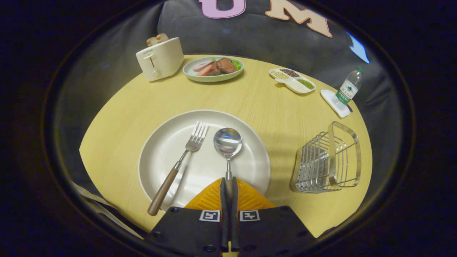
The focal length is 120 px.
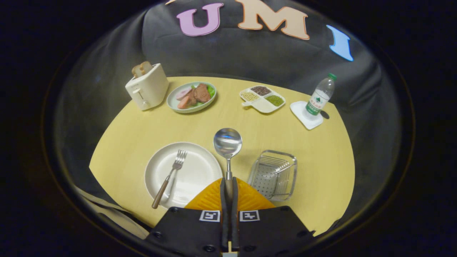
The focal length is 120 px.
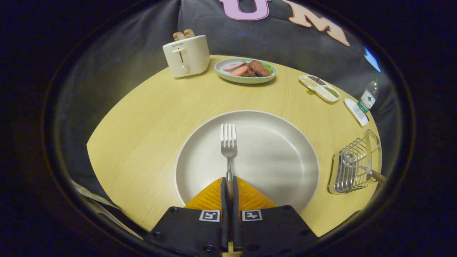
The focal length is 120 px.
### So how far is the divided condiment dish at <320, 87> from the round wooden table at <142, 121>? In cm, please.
57.9cm

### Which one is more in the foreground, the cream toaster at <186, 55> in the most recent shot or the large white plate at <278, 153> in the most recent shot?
the large white plate

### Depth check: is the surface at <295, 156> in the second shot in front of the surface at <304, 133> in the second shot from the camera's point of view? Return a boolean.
true

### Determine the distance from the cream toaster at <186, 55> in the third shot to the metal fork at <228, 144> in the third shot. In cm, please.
34.5cm

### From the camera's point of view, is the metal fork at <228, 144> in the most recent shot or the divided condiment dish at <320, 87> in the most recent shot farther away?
the divided condiment dish

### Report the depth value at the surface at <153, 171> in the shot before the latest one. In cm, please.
25.5cm

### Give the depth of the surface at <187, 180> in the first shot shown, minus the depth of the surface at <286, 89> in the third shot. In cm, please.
-13.7cm

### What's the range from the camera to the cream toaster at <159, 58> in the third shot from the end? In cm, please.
25.2cm

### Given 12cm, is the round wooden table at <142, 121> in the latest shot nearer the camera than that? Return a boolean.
false

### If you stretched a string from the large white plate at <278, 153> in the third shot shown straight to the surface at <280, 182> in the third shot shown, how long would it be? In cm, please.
5.4cm

